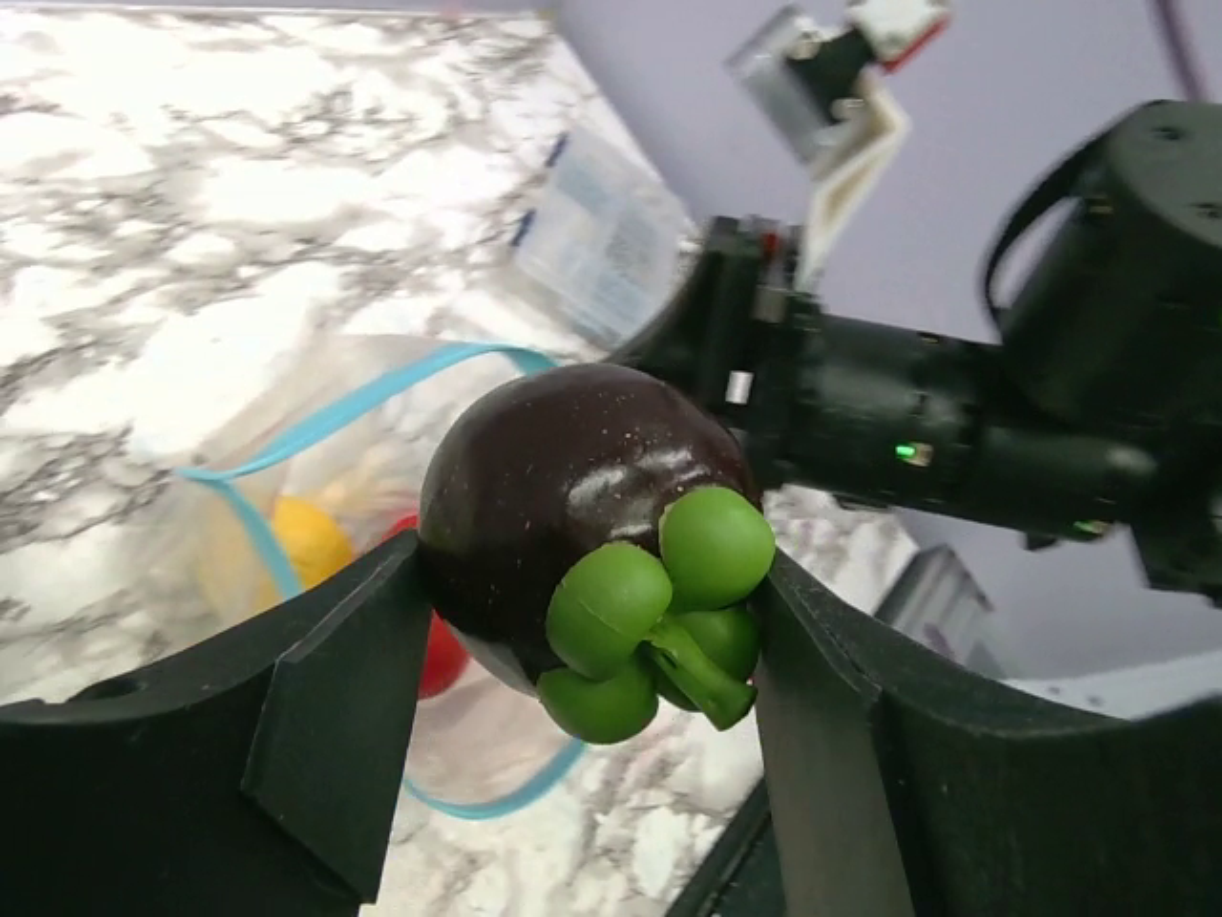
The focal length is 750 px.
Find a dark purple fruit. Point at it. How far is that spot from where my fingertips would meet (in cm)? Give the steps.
Where the fingertips would meet: at (584, 562), depth ≈ 14.9 cm
Dark purple fruit: at (566, 463), depth ≈ 12.3 cm
Ahead = object depth - fingertip depth = 12.3 - 14.9 = -2.6 cm
Right of the fingertips ≈ -0.2 cm
Down from the fingertips ≈ -1.9 cm
Distance = √(ahead² + right² + down²) = √((-2.6)² + (-0.2)² + (-1.9)²) = 3.2 cm
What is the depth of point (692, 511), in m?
0.121
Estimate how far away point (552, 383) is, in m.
0.136
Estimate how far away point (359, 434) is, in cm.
48.2
